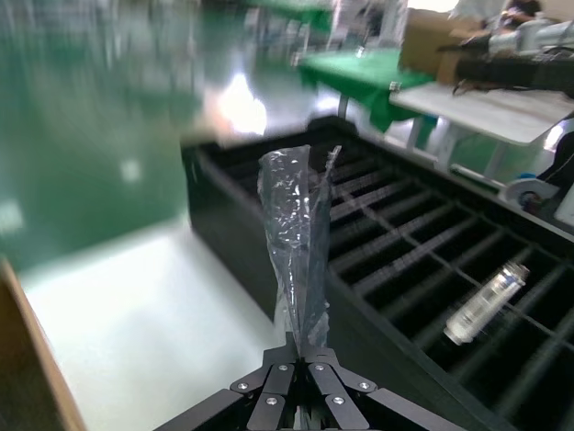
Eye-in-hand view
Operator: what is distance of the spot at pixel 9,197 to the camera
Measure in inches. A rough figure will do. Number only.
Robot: 74
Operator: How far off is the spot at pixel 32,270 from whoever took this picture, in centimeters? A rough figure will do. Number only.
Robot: 150
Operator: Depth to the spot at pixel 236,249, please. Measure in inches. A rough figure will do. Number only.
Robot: 20
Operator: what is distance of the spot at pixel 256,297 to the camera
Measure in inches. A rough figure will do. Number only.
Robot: 20
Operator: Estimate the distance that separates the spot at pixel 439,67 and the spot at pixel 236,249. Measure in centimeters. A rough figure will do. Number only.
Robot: 173
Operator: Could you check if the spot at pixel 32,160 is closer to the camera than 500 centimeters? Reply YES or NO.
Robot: YES
